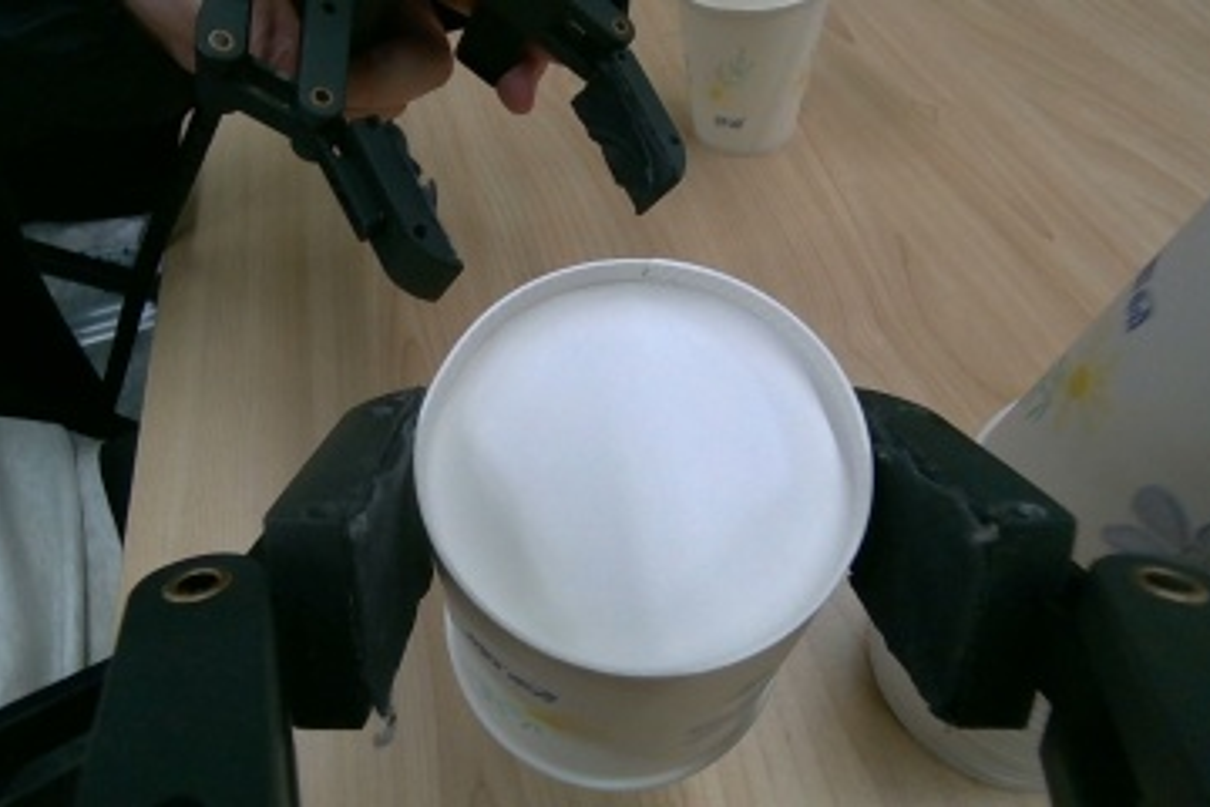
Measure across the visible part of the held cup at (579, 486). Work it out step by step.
True size ≈ 4.5 cm
Endpoints: (428, 391), (800, 627)
Size in the image = √((800 − 428)² + (627 − 391)²) = 441 px
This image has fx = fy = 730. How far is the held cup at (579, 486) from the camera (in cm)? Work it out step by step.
Depth = focal length × true size / size in the image = 730 × 4.5 / 441 = 7.4 cm
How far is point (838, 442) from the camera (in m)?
0.079
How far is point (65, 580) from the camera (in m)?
0.307
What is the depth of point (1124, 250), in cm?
30.5
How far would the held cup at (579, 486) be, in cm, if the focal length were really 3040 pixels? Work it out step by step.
Depth = focal length × true size / size in the image = 3040 × 4.5 / 441 = 31.0 cm
